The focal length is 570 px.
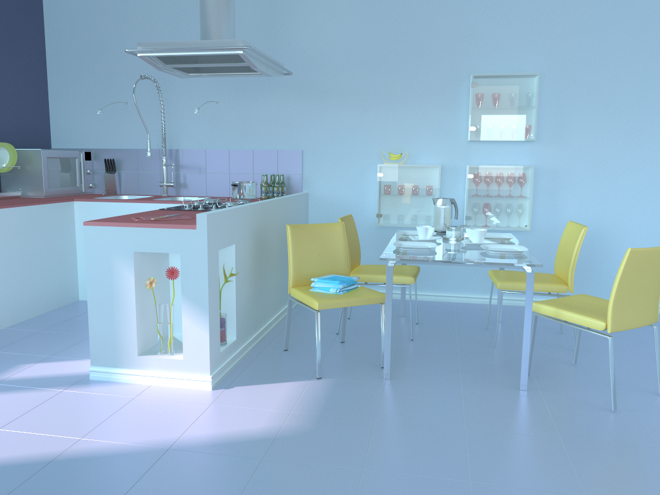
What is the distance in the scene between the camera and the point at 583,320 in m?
2.51

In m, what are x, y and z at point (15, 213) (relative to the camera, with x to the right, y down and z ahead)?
(-1.96, -0.22, 3.57)

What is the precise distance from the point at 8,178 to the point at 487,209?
3472mm

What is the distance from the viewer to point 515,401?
2507 millimetres

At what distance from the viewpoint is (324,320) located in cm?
376

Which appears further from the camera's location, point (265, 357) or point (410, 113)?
point (410, 113)

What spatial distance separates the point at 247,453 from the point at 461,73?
3093mm

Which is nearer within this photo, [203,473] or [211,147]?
[203,473]

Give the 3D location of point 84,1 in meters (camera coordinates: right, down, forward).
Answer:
(-1.95, -1.95, 4.53)

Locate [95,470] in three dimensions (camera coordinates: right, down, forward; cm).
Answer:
(-79, 75, 191)

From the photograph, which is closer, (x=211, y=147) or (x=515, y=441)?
(x=515, y=441)

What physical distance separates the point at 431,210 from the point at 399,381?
1.68 meters

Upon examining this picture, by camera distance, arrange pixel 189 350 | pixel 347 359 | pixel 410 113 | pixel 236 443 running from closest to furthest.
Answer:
pixel 236 443 → pixel 189 350 → pixel 347 359 → pixel 410 113

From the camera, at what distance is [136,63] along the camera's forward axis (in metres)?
4.52

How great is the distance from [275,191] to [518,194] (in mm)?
1721

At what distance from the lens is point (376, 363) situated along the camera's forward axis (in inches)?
117

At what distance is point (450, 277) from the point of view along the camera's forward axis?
14.1 feet

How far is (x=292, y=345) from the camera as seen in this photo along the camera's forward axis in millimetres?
3249

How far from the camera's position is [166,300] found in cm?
292

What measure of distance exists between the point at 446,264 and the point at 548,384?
74 cm

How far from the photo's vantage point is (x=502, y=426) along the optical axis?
2270 mm

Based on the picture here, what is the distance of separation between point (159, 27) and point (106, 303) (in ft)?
8.79

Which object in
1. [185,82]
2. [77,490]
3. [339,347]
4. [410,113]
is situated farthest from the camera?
[185,82]
